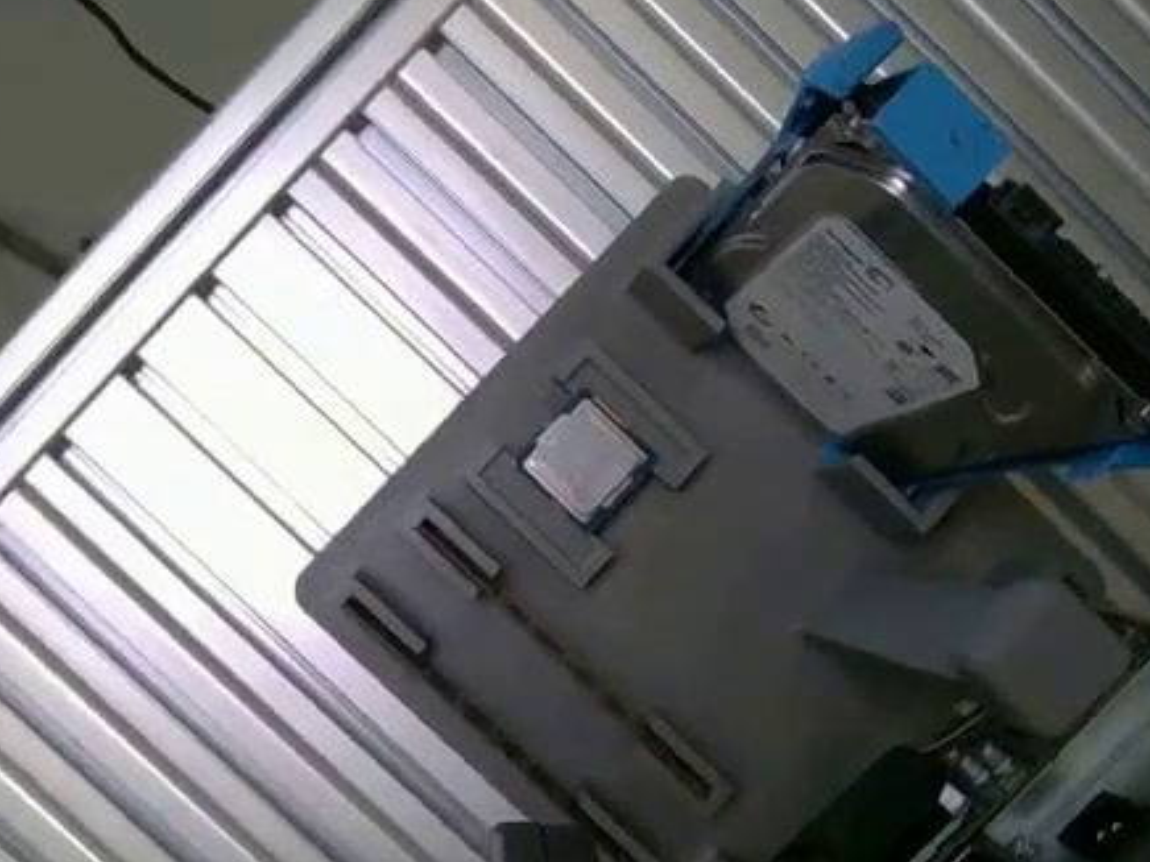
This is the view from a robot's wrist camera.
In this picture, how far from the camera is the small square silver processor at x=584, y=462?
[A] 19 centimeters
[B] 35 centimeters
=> [B] 35 centimeters
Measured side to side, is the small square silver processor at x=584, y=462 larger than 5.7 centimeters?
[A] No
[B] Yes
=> [A] No
